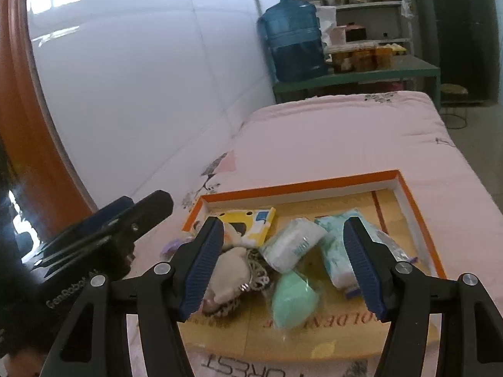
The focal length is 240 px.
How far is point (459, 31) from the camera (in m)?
1.364
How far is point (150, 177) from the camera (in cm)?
37.7
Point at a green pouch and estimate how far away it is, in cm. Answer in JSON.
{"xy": [293, 300], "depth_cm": 17.4}
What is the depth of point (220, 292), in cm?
18.3
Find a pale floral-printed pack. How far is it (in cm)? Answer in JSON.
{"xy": [334, 253], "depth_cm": 18.4}
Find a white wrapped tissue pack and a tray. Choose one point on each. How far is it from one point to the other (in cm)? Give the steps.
White wrapped tissue pack: pixel (293, 243), depth ≈ 19.1 cm
Tray: pixel (416, 204), depth ≈ 23.9 cm
Gap across the image ≈ 14.3 cm
Depth gap = 23.9 - 19.1 = 4.8 cm
Straight-line distance = sqrt(gap across the image^2 + depth gap^2) = sqrt(14.3^2 + 4.8^2) = 15.1 cm
